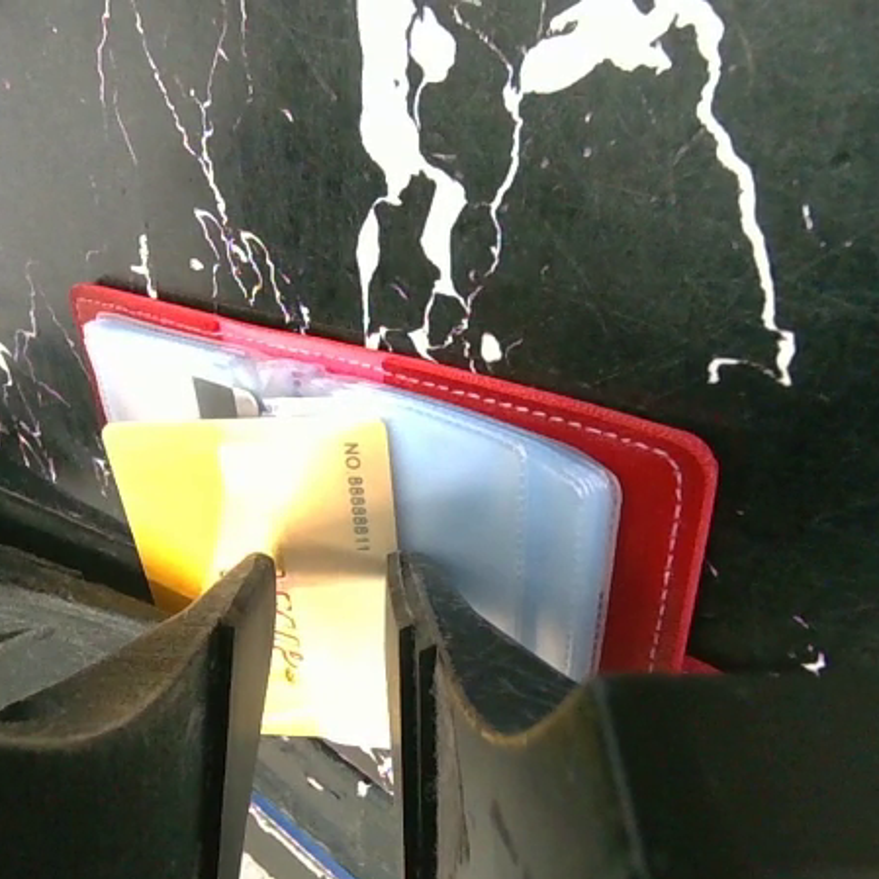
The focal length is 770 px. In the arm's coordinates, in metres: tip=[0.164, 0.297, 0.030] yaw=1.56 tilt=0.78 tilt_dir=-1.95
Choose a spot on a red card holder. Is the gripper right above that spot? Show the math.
Red card holder: pixel (664, 468)
Going straight down, the gripper lands at: (331, 562)
Offset right in the image ≈ 0.053 m
Offset up in the image ≈ 0.042 m
Image right, in the arm's axes = (cos(yaw), sin(yaw)) = (cos(1.56), sin(1.56)) = (0.011, 1.000)
Image up, in the arm's axes = (-sin(yaw), cos(yaw)) = (-1.000, 0.011)
Move = offset right × image right + offset up × image up = 0.053 × (0.011, 1.000) + 0.042 × (-1.000, 0.011) = (-0.041, 0.053) m
Target = tip + move = (0.164, 0.297) + (-0.041, 0.053) = (0.123, 0.350) m
Length of the move = √((-0.041)² + 0.053²) = 0.067 m
Lined up (within 0.02 m)? 0.067 ≥ 0.02, so no
